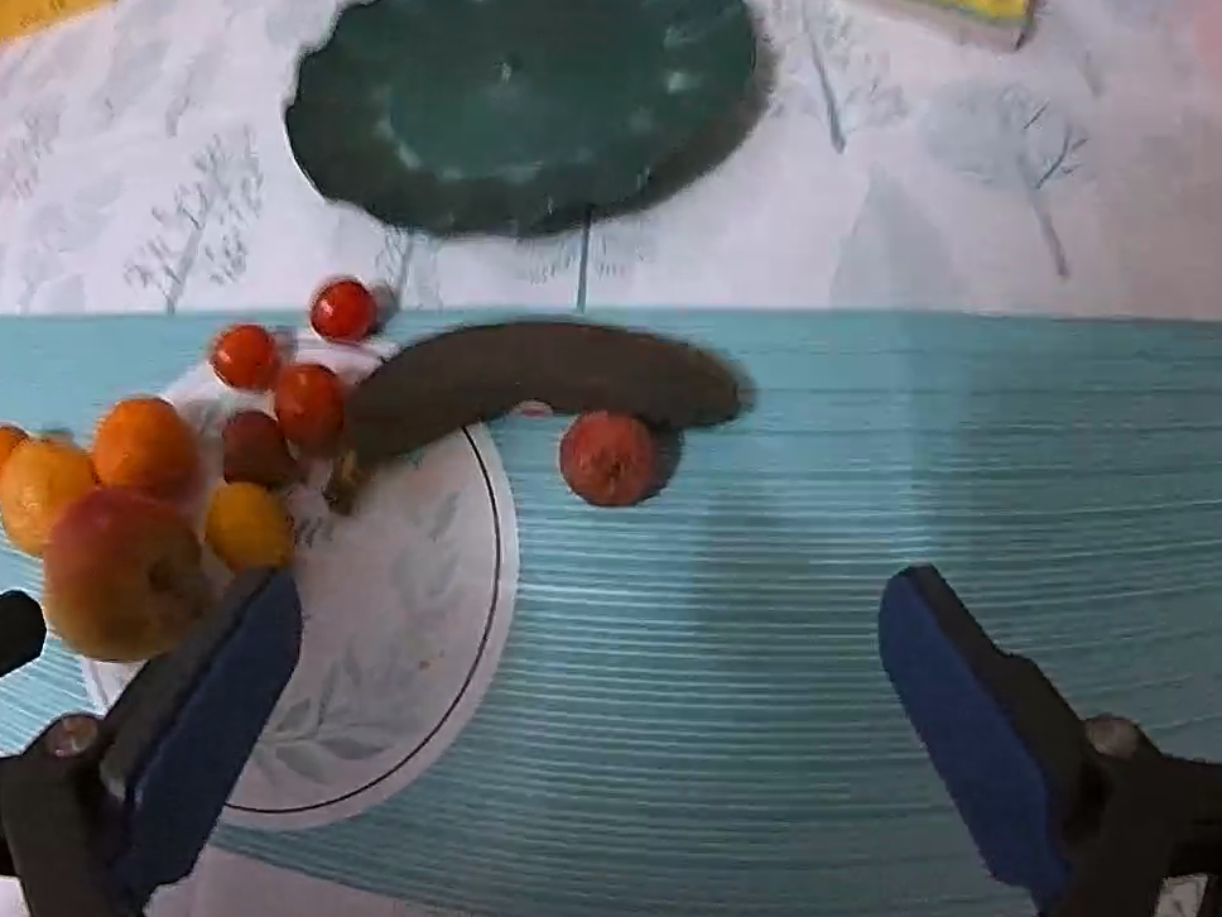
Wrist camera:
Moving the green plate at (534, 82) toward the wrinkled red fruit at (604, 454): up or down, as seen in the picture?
Down.
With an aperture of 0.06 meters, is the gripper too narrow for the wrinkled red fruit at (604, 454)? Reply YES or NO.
NO.
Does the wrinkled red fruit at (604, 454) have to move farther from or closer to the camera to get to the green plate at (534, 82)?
Farther.
